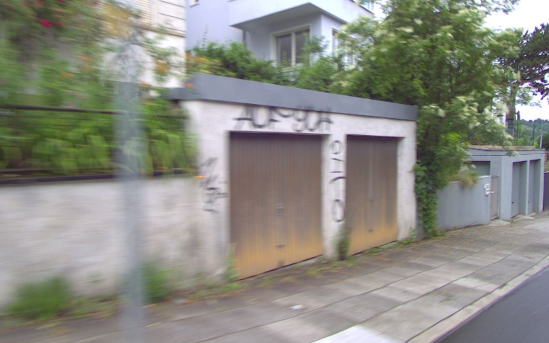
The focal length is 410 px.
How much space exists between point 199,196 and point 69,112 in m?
1.74

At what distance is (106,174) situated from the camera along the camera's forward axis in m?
3.98

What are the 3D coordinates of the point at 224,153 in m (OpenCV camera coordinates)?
(-0.64, -0.22, 5.16)

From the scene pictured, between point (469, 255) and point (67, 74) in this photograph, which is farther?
point (469, 255)

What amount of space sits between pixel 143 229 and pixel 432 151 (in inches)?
294

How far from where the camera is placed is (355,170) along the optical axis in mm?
7685

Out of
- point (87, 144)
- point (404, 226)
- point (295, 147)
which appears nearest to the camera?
point (87, 144)

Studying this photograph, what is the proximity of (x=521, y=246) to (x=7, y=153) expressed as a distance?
949 centimetres

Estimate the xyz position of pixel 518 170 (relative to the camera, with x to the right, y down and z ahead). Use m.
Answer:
(9.84, -0.01, 17.46)

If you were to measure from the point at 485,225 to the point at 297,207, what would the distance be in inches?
343

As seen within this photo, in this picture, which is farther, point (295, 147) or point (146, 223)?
point (295, 147)

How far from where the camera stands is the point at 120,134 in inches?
173

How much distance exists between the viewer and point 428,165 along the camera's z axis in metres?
9.29

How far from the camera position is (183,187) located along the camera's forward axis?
4.76 metres

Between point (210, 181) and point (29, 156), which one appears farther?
point (210, 181)

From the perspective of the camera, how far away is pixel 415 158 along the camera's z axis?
30.3 ft

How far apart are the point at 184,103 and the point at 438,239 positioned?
6.83 metres

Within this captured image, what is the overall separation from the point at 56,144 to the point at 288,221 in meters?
3.57

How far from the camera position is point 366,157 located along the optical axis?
7978mm

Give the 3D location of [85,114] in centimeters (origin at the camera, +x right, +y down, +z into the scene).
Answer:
(-197, -57, 408)

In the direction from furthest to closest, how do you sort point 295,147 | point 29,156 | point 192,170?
point 295,147 > point 192,170 > point 29,156

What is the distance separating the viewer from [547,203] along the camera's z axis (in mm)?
20966

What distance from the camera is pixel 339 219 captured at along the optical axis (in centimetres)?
712
